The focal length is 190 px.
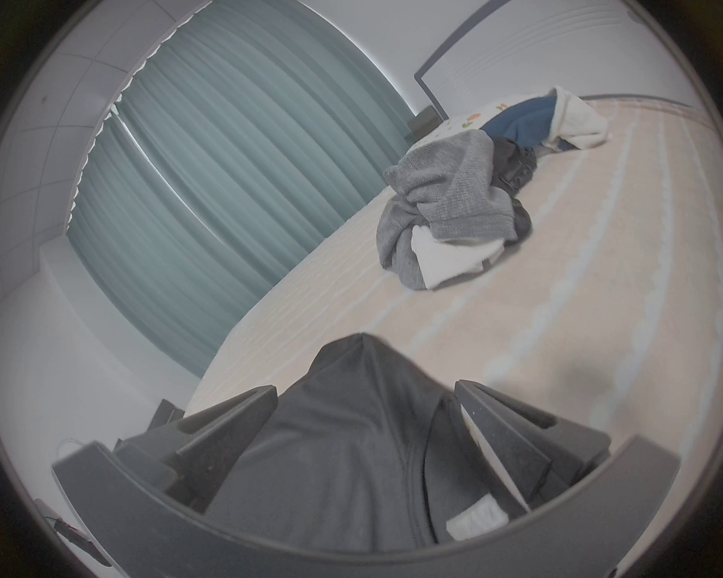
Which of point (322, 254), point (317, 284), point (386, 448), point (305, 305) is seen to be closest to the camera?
point (386, 448)

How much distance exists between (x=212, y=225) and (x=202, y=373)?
1743 millimetres

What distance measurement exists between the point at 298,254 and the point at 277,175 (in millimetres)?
593

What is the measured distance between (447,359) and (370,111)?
1624 mm

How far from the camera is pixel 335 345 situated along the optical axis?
24.6 cm

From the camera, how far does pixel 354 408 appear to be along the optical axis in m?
0.165

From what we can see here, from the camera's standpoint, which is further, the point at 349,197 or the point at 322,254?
the point at 349,197

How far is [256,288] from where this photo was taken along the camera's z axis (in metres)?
1.497

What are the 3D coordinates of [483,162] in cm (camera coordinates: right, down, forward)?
(13.3, -13.8, 16.8)

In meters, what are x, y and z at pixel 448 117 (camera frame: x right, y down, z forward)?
(0.536, -1.058, 0.895)

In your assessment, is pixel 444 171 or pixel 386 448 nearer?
pixel 386 448

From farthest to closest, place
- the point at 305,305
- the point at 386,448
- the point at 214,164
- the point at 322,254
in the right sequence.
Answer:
1. the point at 214,164
2. the point at 322,254
3. the point at 305,305
4. the point at 386,448

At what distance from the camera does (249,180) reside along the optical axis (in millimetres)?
1142

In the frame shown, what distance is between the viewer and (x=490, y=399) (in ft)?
0.220

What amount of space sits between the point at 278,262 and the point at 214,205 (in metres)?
0.662

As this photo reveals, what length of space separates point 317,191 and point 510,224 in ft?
4.471

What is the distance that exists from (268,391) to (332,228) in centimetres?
142.6

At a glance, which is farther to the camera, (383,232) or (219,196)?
(219,196)

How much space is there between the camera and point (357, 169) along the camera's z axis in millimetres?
1258

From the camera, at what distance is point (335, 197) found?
1.315 m

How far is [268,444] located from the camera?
17.6 centimetres

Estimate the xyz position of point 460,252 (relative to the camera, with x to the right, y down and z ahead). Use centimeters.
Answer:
(10.3, -3.9, 18.8)

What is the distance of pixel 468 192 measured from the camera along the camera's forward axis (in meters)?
0.160
